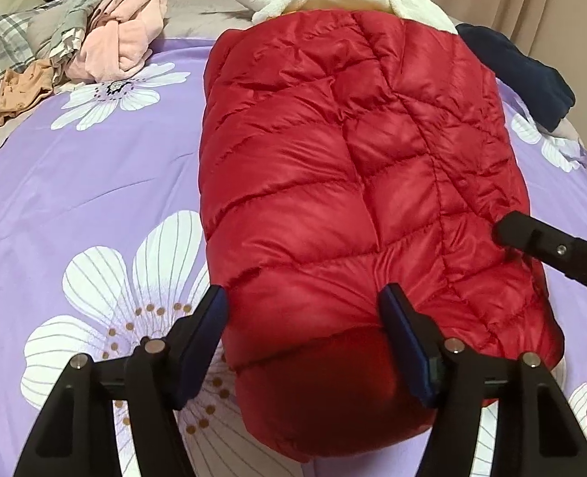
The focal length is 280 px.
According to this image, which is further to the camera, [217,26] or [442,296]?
[217,26]

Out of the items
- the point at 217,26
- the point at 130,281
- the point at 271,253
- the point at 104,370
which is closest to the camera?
the point at 104,370

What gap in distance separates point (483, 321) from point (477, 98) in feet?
0.435

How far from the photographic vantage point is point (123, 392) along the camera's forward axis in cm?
6.4

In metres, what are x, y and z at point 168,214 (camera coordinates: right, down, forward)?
(-0.107, -0.019, 0.227)

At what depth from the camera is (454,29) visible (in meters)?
0.405

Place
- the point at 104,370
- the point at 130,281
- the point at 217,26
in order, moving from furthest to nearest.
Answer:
the point at 217,26 → the point at 130,281 → the point at 104,370

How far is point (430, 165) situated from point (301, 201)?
2.67 inches

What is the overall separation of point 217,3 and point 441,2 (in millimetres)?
1048

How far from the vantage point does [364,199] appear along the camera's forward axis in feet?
0.406

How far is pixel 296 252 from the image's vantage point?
110 millimetres

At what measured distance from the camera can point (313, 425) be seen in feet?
0.275

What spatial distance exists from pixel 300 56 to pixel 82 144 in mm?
310

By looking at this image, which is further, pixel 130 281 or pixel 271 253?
pixel 130 281

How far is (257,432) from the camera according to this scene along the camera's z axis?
3.77 inches

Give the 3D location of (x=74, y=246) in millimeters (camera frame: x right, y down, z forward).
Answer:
(-190, 11, 194)

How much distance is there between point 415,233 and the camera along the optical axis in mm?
121

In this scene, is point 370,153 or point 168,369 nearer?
point 168,369

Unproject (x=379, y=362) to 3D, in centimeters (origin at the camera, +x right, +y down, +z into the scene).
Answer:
(2.8, 4.2, 8.7)

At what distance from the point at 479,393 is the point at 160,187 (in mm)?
270

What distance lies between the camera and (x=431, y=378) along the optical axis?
6.3 cm

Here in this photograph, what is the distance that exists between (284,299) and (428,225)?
74 millimetres

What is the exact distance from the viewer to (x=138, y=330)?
0.166 metres
